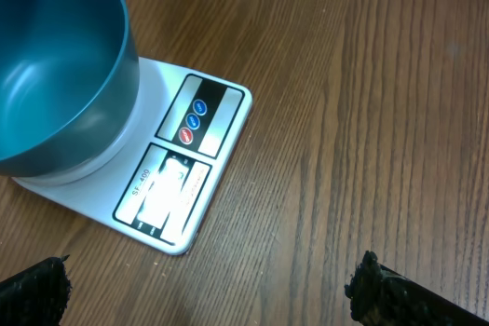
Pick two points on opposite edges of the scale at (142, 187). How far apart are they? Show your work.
True size ≈ 14.9 cm
Opposite edges: (99, 220), (169, 64)
Size in pixels = √((169 − 99)² + (220 − 64)²) = 171 px
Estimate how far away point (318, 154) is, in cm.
24.6
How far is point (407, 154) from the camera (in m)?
0.24
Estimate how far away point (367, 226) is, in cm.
21.9
